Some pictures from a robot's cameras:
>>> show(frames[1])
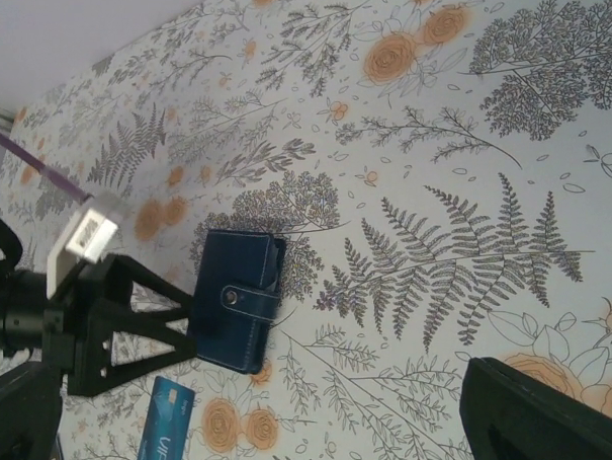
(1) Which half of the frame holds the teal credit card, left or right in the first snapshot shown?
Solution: Left.
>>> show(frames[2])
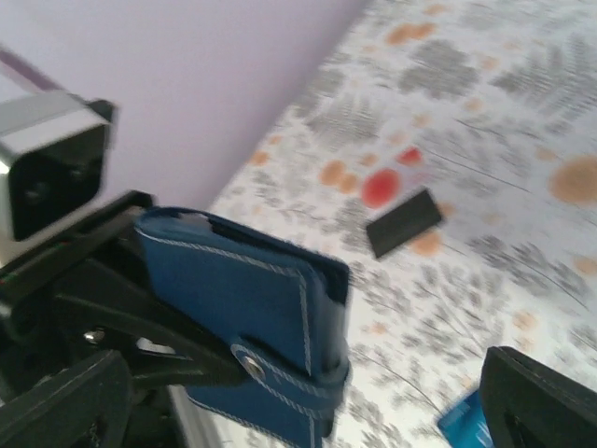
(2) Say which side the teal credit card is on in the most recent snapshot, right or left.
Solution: Right.
